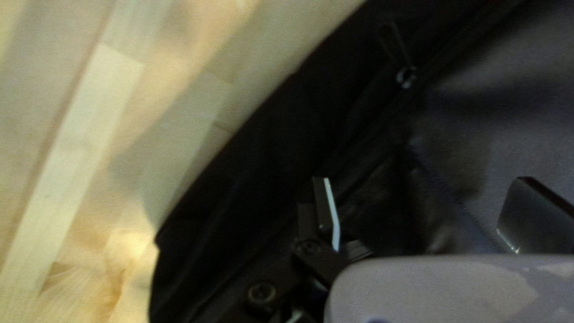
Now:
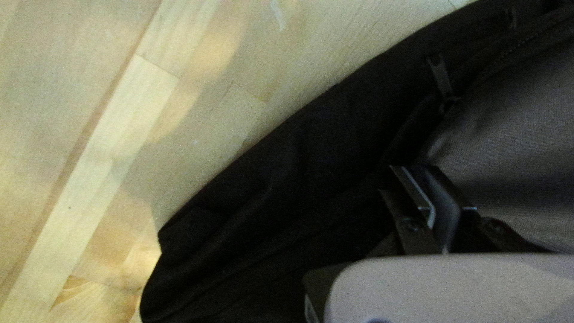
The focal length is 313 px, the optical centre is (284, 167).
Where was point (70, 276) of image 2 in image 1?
[54, 263]
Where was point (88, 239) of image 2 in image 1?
[68, 225]
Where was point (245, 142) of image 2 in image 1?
[214, 123]
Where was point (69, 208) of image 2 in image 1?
[47, 196]
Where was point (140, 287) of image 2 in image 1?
[123, 270]
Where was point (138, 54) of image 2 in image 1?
[101, 41]
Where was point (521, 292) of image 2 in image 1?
on the gripper
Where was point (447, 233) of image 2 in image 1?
on the gripper
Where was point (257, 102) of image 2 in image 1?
[223, 83]
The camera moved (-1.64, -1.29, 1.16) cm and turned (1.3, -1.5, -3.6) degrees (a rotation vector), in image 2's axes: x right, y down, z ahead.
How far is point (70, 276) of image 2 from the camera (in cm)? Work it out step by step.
Match in image 1: (54, 263)
Lens distortion: small
Corrected for the turn = (54, 263) rotated by (-1.3, 1.5, 3.6) degrees = (59, 255)
Disparity in y = 255 − 276 = -21 px
Pixels from centre = 255 − 167 = 88 px
Depth = (focal length × move down − pixels from centre × move ahead) / disparity = (313 × (-1.29) − 88 × 1.16) / (-21) = (-403.77 − 102.08) / (-21) = -505.85 / (-21) = 24.1 cm
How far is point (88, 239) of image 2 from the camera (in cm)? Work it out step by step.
Match in image 1: (68, 225)
Lens distortion: small
Corrected for the turn = (68, 225) rotated by (-1.3, 1.5, 3.6) degrees = (76, 218)
Disparity in y = 218 − 239 = -21 px
Pixels from centre = 218 − 167 = 51 px
Depth = (focal length × move down − pixels from centre × move ahead) / disparity = (313 × (-1.29) − 51 × 1.16) / (-21) = (-403.77 − 59.16) / (-21) = -462.93 / (-21) = 22.0 cm
